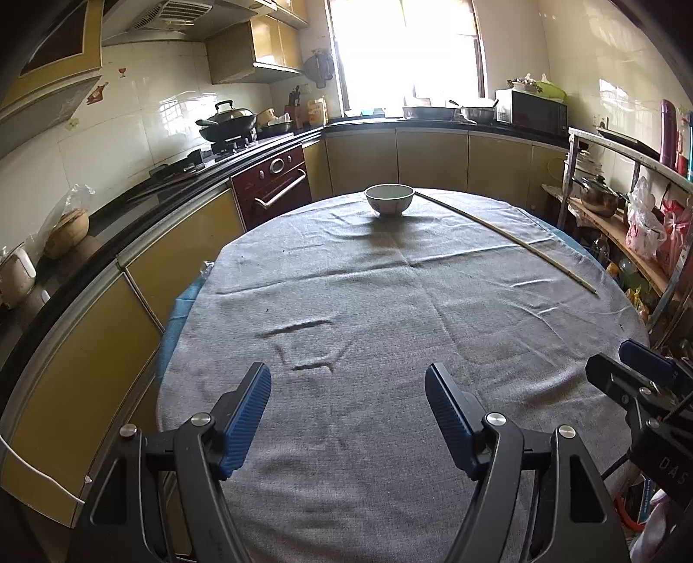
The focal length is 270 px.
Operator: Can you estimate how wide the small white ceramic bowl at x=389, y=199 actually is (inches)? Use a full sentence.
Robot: The real-world width of the small white ceramic bowl at x=389, y=199 is close to 4.0 inches.
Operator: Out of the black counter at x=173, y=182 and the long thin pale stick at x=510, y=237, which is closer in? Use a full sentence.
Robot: Measured from the camera, the closer of the black counter at x=173, y=182 and the long thin pale stick at x=510, y=237 is the long thin pale stick.
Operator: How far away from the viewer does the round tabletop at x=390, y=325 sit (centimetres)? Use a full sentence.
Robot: Relative to the camera, the round tabletop at x=390, y=325 sits at a depth of 34.3 centimetres.
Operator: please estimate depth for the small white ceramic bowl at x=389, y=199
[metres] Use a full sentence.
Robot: The depth of the small white ceramic bowl at x=389, y=199 is 0.547 metres.
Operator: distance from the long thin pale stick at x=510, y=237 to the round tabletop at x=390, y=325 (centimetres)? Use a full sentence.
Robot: As the crow flies, the long thin pale stick at x=510, y=237 to the round tabletop at x=390, y=325 is 36.1 centimetres.
